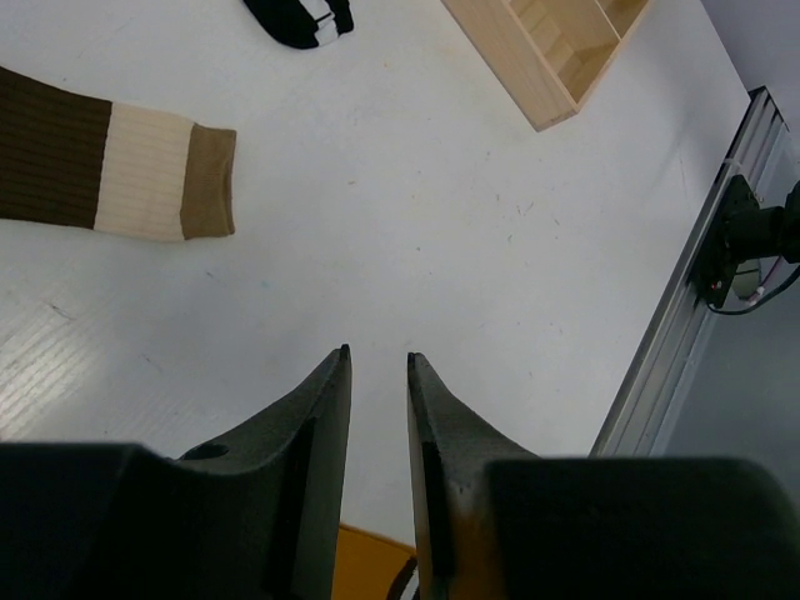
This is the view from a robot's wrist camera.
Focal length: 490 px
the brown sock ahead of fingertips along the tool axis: 158 mm
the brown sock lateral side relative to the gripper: left
